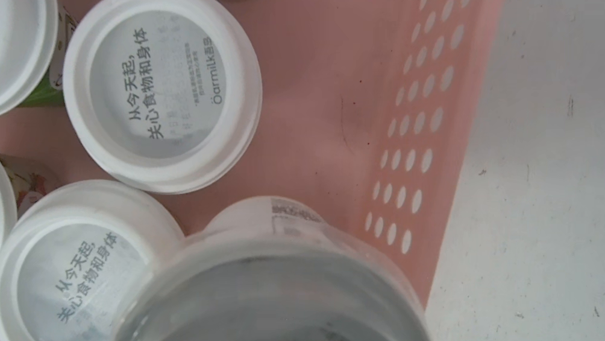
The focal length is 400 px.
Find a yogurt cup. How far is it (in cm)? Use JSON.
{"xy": [164, 77], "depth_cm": 15.1}
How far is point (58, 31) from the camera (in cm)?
17.5
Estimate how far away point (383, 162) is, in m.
0.21
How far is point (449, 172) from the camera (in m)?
0.15
